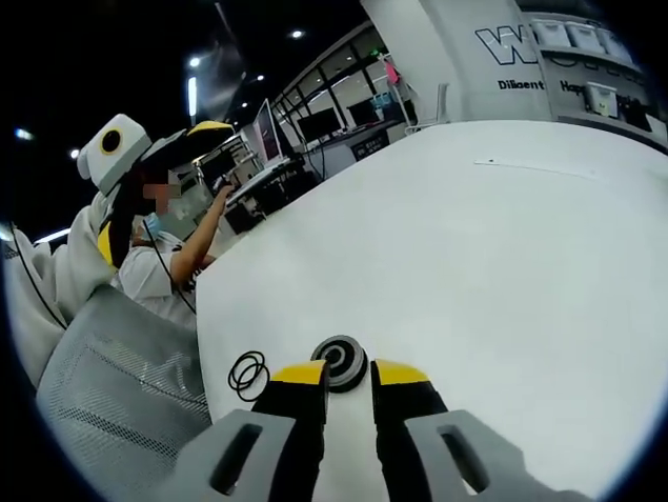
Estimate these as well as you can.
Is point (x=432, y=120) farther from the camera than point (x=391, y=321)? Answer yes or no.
Yes
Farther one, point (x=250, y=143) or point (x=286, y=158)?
point (x=250, y=143)
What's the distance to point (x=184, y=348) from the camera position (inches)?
10.7
